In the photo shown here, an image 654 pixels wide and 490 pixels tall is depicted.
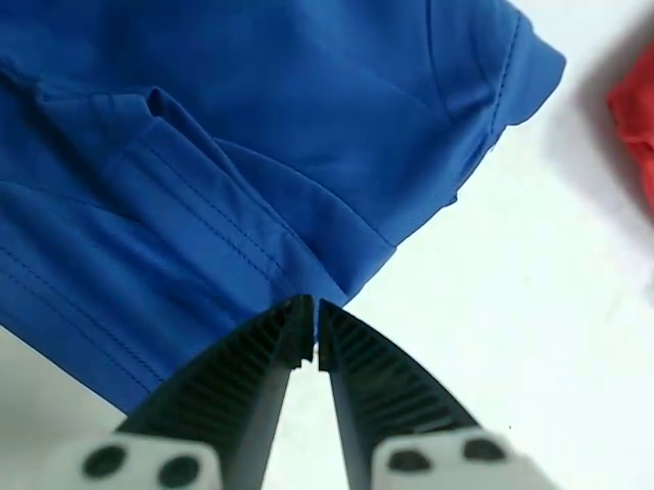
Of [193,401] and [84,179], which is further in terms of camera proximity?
[84,179]

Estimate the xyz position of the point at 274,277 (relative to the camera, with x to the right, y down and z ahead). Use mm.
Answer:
(-24, 12, 169)

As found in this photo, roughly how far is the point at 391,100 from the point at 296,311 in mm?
89

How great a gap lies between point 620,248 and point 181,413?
0.19m

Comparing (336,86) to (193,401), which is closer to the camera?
(193,401)

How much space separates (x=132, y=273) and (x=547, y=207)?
6.43 inches

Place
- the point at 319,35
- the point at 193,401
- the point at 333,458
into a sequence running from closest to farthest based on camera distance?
1. the point at 193,401
2. the point at 319,35
3. the point at 333,458

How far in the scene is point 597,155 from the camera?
0.19 m

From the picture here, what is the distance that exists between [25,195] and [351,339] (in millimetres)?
128

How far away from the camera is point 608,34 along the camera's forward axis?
184 millimetres

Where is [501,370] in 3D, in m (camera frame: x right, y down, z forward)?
(0.069, 0.053, 0.198)

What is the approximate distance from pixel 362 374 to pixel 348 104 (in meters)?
0.10

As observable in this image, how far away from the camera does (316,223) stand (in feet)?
0.55

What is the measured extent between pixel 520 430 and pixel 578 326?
0.05 metres

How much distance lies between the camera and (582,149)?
0.619 feet

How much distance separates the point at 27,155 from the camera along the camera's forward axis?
16.1 cm

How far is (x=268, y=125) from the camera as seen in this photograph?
16.5cm

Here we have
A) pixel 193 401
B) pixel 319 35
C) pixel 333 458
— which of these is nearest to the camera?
pixel 193 401

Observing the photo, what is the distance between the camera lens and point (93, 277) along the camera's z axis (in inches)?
6.42

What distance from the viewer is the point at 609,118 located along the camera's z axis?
0.617 ft

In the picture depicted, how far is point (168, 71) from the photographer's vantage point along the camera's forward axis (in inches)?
6.41

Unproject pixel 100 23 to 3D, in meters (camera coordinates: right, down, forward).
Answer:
(-0.083, -0.077, 0.161)
